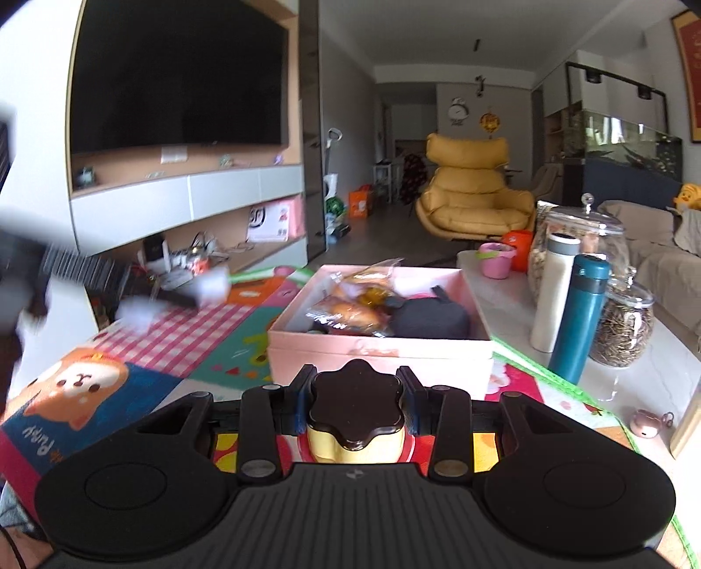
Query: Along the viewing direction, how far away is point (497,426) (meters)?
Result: It's 0.084 meters away.
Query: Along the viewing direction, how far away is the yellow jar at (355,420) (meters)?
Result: About 0.096 meters.
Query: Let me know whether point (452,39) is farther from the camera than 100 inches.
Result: Yes.
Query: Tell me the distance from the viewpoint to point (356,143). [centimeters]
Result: It's 431.6 centimeters away.
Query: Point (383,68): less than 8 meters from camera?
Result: Yes.
